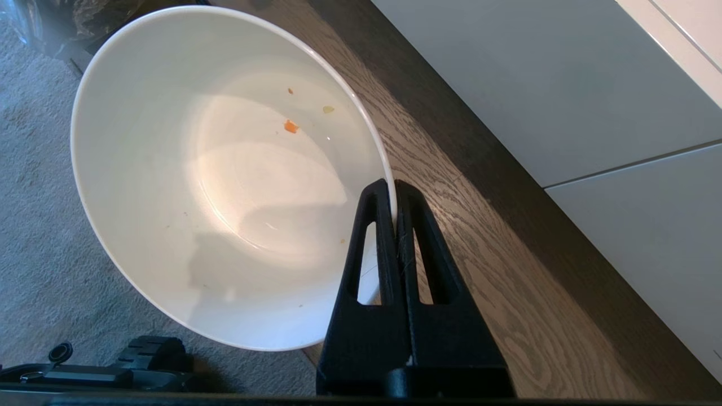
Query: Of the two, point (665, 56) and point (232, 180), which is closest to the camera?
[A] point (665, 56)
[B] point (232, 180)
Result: [B] point (232, 180)
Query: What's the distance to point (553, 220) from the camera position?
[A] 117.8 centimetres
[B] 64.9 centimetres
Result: [B] 64.9 centimetres
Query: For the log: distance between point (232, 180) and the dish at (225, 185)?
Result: 0.5 centimetres.
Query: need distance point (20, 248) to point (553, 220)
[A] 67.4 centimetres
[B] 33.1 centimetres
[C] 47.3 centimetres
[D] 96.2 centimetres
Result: [D] 96.2 centimetres
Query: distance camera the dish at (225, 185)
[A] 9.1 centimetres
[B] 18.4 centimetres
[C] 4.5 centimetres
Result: [B] 18.4 centimetres
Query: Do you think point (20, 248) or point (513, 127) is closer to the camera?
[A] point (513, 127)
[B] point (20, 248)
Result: [A] point (513, 127)
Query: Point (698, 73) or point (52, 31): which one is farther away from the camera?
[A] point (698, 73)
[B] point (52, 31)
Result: [B] point (52, 31)
